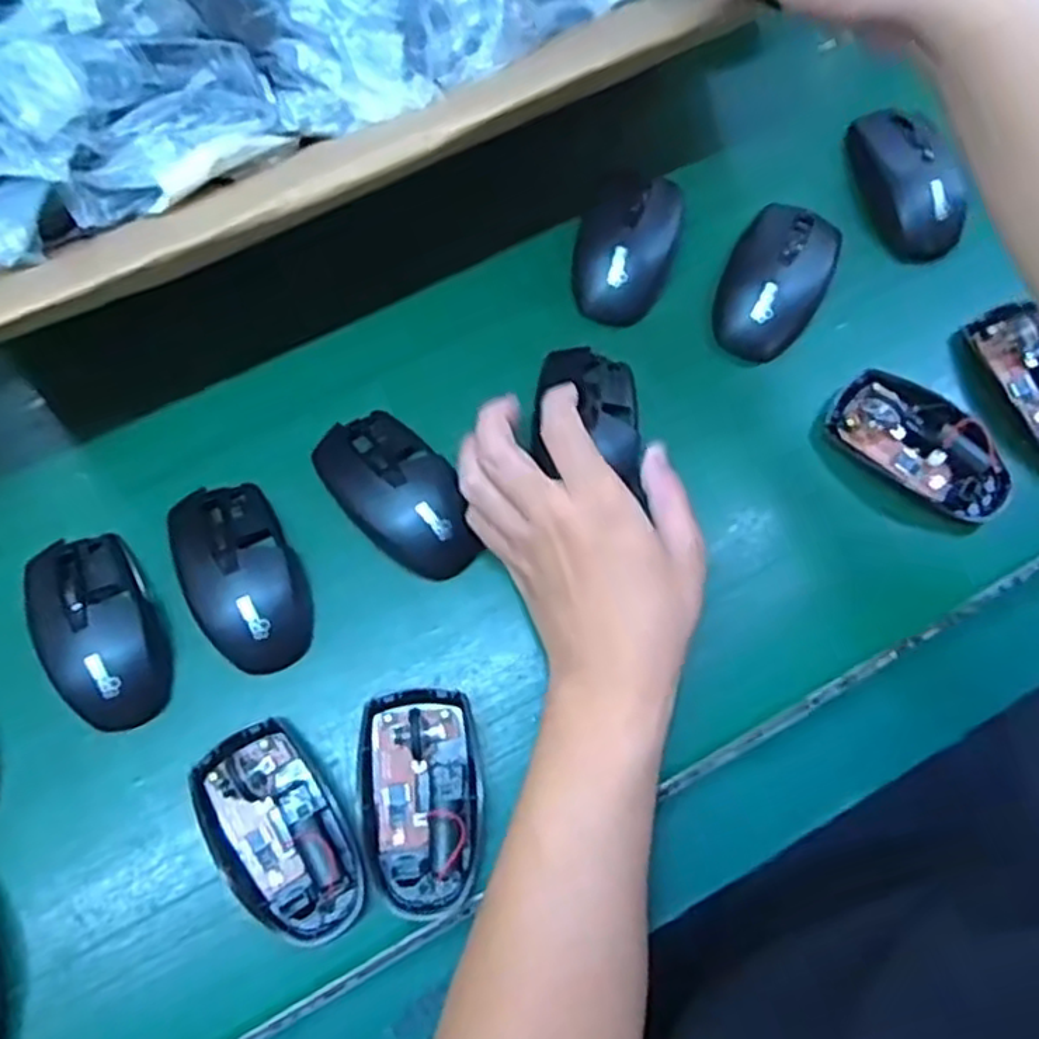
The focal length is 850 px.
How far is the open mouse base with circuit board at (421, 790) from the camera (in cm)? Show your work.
Endpoints: (413, 690), (432, 919)
Actual span ≈ 11.2 cm
Span in the image = √((432 − 413)² + (919 − 690)²) = 230 px
Distance from the camera = focal length × actual span / span in the image = 850 × 11.2 / 230 = 41.4 cm
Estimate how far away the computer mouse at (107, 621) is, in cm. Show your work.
Endpoints: (56, 542), (141, 726)
Actual span ≈ 10.3 cm
Span in the image = √((141 − 56)² + (726 − 542)²) = 203 px
Distance from the camera = focal length × actual span / span in the image = 850 × 10.3 / 203 = 43.1 cm
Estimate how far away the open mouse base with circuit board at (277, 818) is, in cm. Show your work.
Endpoints: (229, 737), (331, 941)
Actual span ≈ 10.9 cm
Span in the image = √((331 − 229)² + (941 − 737)²) = 228 px
Distance from the camera = focal length × actual span / span in the image = 850 × 10.9 / 228 = 40.6 cm
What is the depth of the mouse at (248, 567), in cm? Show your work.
Endpoints: (198, 489), (287, 667)
Actual span ≈ 10.4 cm
Span in the image = √((287 − 198)² + (667 − 489)²) = 199 px
Distance from the camera = focal length × actual span / span in the image = 850 × 10.4 / 199 = 44.4 cm
